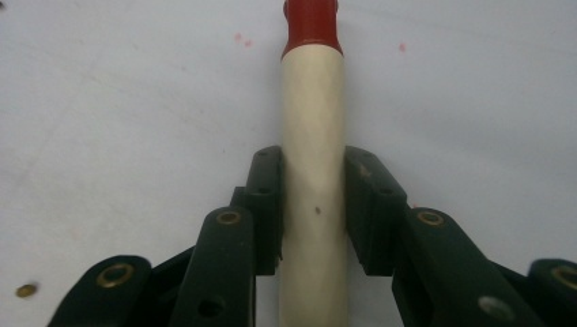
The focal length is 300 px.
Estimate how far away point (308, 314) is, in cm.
7.9
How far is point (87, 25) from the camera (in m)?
0.143
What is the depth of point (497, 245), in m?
0.108
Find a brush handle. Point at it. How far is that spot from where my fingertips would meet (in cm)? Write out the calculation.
Where the fingertips would meet: pixel (311, 180), depth ≈ 11.2 cm
Brush handle: pixel (312, 136), depth ≈ 9.0 cm
Forward = object depth - fingertip depth = 9.0 - 11.2 = -2.2 cm
Right of the fingertips ≈ -0.1 cm
Down from the fingertips ≈ -1.5 cm
Total distance = sqrt(forward^2 + right^2 + down^2) = sqrt((-2.2)^2 + (-0.1)^2 + (-1.5)^2) = 2.7 cm
